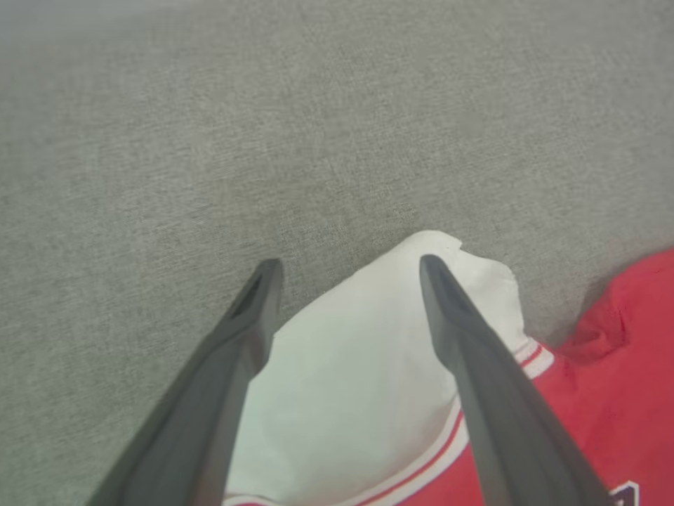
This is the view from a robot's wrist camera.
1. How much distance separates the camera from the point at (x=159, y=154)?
The camera sees the point at (x=159, y=154) at a depth of 6.7 inches.
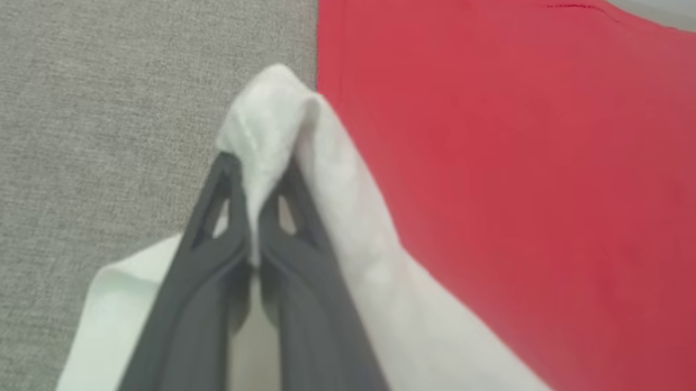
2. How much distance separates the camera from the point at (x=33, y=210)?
The camera sees the point at (x=33, y=210) at a depth of 6.2 inches.
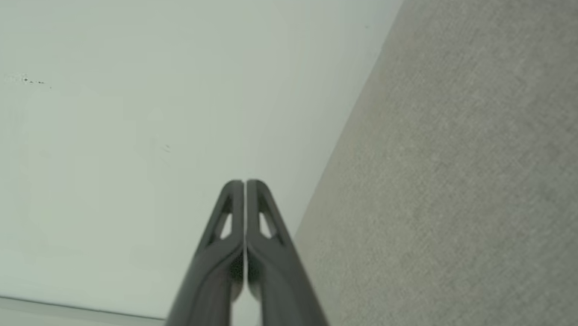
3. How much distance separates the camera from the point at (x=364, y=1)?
The camera sees the point at (x=364, y=1) at a depth of 22.6 inches.
